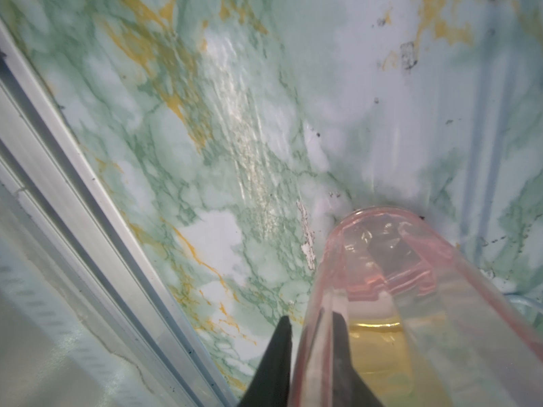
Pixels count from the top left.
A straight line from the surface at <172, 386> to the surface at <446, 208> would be 11.0 inches long.
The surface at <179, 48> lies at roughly 3.8 inches from the camera.
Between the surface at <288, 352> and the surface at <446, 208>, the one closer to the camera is the surface at <288, 352>.
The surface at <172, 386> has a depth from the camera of 9.5 inches.
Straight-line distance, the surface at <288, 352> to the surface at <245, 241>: 2.7 inches.
